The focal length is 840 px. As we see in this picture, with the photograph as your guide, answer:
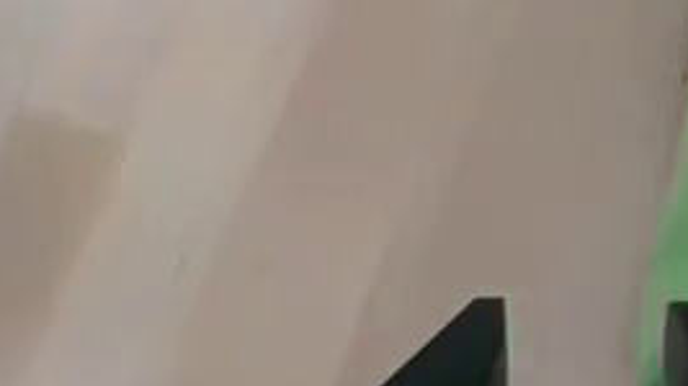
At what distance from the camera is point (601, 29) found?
0.778ft

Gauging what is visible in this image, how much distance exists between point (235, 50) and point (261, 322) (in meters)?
0.091

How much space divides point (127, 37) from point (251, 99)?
55 millimetres

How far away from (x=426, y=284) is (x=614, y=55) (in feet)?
0.279

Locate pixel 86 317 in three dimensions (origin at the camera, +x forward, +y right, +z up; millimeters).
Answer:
(263, -74, -37)

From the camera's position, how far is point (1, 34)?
0.316 meters

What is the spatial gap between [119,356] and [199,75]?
9.1cm

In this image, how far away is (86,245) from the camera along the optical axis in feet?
0.892

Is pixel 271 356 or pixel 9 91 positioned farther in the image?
pixel 9 91

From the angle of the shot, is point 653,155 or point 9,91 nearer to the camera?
point 653,155

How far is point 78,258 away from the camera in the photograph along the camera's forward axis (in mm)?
271

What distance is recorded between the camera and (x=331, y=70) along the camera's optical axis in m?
0.264

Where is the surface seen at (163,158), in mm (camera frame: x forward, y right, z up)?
(274, -54, 11)

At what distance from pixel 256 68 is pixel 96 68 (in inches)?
2.28

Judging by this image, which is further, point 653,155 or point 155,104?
point 155,104

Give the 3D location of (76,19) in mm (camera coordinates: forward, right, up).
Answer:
(307, -90, 59)

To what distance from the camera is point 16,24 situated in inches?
12.42

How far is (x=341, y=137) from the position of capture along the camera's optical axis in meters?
0.255

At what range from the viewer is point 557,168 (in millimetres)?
227

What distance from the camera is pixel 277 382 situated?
23.4 centimetres

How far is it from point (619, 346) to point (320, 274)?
86mm
